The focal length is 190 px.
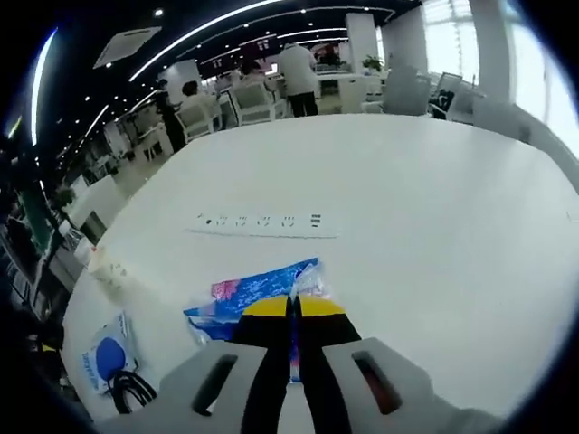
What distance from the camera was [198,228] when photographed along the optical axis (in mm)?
331

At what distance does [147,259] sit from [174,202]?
182 millimetres

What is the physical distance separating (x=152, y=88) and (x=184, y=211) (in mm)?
5492

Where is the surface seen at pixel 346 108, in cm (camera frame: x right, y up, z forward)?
(77.5, 151.2, 235.0)

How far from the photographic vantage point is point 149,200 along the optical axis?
0.48 metres

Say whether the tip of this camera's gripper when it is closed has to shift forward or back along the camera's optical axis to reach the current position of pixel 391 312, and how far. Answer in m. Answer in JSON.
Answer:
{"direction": "forward", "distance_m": 0.038}

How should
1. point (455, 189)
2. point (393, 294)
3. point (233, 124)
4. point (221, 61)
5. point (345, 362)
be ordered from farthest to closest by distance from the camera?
point (233, 124) → point (221, 61) → point (455, 189) → point (393, 294) → point (345, 362)

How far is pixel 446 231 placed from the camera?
0.21 meters

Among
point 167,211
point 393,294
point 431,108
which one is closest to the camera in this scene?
point 393,294

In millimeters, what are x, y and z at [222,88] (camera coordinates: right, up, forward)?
(-1233, 2216, 2669)

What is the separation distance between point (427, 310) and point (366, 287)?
0.264 ft

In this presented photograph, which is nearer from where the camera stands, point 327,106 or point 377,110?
point 377,110

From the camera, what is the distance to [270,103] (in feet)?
6.18

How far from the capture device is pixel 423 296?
165 mm

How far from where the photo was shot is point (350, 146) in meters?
0.45

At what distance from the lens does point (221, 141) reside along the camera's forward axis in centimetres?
70.6

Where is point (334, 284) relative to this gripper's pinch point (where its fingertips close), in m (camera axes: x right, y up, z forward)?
(0.037, -0.026, 0.080)

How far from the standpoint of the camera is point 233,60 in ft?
7.37

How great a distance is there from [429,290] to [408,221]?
11.3cm

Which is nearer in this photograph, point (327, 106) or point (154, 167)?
point (327, 106)

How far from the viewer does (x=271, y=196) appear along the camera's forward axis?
0.35 metres

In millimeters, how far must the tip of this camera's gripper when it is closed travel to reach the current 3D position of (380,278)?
117

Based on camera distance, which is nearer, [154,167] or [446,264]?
[446,264]

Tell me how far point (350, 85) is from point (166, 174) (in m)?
2.54

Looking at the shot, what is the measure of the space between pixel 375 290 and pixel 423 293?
0.198 feet

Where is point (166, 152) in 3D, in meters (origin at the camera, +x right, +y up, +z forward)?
(-2.834, 1.401, 3.497)

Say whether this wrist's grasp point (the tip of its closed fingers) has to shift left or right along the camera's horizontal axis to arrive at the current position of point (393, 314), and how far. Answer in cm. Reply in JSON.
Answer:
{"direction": "right", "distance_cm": 9.7}
